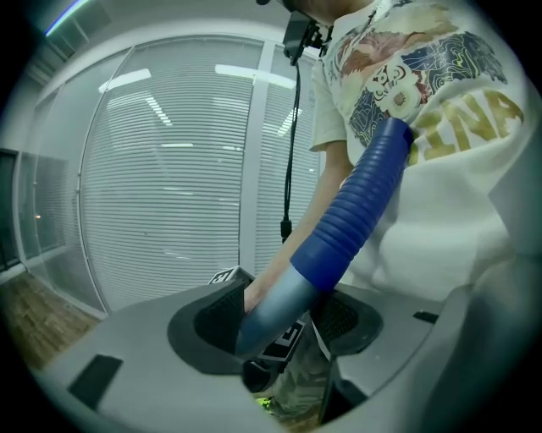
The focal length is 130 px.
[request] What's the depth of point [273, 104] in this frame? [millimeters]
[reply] 702 mm
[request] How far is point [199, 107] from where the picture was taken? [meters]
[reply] 0.567 m
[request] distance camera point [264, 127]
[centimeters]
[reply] 71.1 cm
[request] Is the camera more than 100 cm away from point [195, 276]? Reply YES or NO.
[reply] NO
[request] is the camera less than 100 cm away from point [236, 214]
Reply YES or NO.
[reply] YES
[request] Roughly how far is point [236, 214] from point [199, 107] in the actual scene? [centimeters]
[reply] 71.1 cm
